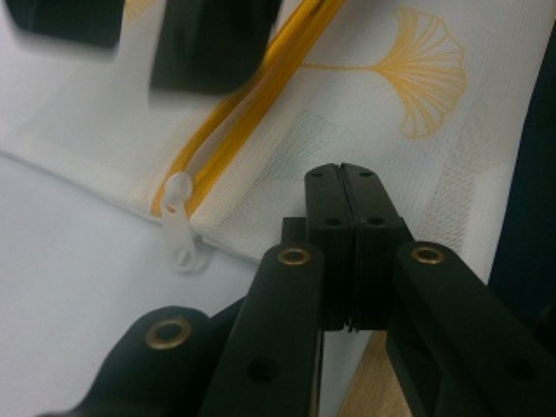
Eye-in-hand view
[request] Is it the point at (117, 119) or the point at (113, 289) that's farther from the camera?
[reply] point at (117, 119)
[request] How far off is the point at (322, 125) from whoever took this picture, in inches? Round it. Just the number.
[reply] 5
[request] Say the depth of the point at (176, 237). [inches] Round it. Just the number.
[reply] 4
